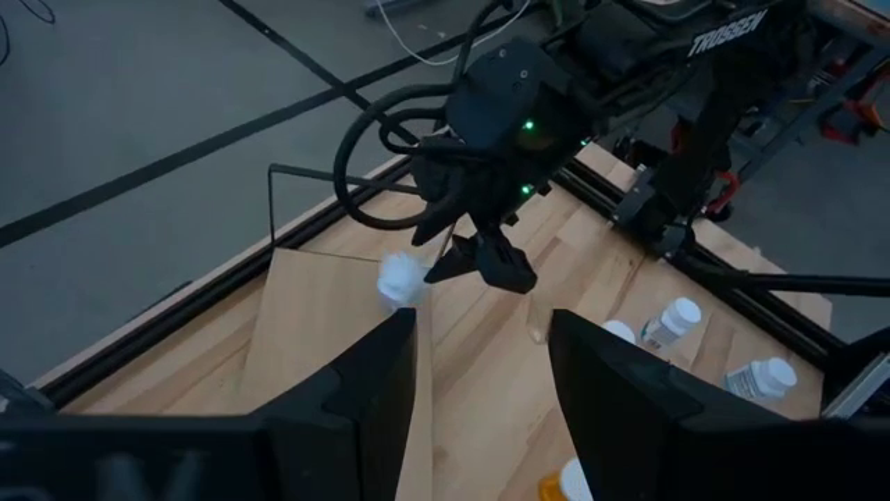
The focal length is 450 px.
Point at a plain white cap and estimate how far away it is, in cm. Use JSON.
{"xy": [773, 370], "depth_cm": 59.0}
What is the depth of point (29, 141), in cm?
158.2
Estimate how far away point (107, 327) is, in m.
1.292
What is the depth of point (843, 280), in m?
0.656
